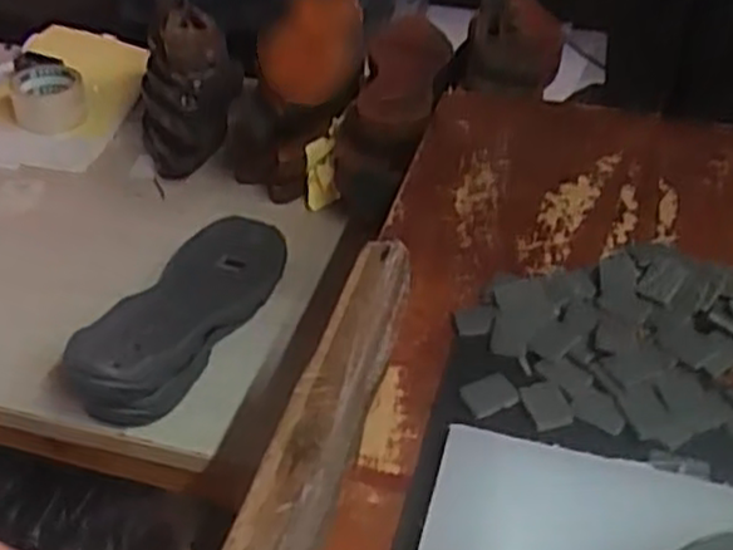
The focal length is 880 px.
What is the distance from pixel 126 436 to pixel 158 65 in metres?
0.47

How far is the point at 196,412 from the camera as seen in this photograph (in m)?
0.77

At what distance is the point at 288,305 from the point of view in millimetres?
902

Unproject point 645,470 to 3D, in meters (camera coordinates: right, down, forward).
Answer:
(0.149, 0.104, 0.480)

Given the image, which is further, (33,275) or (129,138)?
(129,138)

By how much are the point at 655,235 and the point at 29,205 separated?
2.283 ft

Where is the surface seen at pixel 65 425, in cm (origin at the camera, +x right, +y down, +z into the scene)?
(-26.6, 13.3, 77.1)

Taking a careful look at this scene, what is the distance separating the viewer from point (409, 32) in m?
1.11

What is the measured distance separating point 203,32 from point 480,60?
33.5cm

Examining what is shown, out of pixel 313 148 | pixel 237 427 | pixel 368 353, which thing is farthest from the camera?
pixel 313 148

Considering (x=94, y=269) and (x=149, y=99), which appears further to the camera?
(x=149, y=99)

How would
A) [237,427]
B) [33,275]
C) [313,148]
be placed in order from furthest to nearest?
[313,148] > [33,275] > [237,427]

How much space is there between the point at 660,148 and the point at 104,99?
2.449ft

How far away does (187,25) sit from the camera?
1.05 metres

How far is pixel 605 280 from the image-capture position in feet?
1.97

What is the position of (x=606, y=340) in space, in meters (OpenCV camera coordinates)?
(0.151, 0.042, 0.566)

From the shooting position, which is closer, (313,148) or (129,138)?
(313,148)

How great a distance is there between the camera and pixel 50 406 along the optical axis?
2.533 feet

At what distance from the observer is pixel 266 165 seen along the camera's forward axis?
1022 mm

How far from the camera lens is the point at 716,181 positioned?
0.73 m

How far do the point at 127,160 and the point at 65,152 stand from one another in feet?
0.27

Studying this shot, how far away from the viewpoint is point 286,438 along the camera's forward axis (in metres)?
0.49

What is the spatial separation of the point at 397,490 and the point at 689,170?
0.40 m
